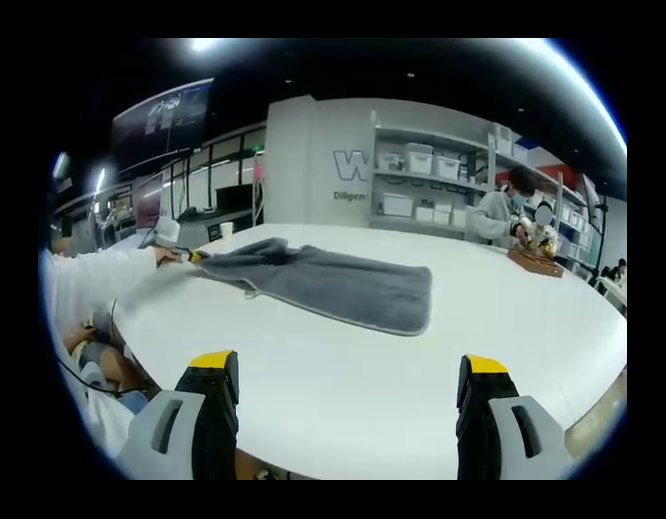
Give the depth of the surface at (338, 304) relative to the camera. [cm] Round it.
39
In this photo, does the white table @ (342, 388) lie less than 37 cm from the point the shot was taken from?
Yep.
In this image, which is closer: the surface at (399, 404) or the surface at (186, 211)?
surface at (399, 404)
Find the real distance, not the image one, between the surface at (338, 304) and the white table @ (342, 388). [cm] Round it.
19
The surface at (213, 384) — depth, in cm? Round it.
7
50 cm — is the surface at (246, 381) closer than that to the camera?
Yep.
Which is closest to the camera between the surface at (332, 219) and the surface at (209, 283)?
surface at (209, 283)
